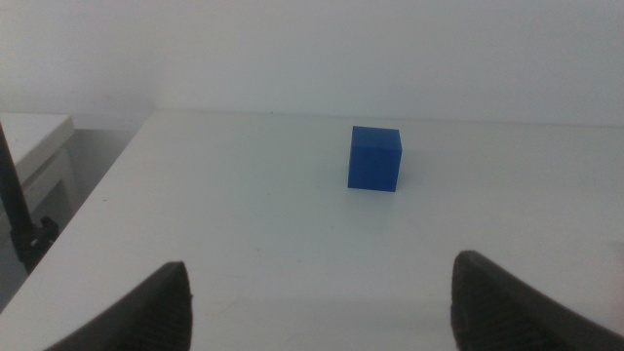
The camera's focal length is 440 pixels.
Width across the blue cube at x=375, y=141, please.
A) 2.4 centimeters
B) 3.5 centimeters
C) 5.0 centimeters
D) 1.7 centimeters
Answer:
C) 5.0 centimeters
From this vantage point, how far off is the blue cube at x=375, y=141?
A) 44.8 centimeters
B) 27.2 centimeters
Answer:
A) 44.8 centimeters
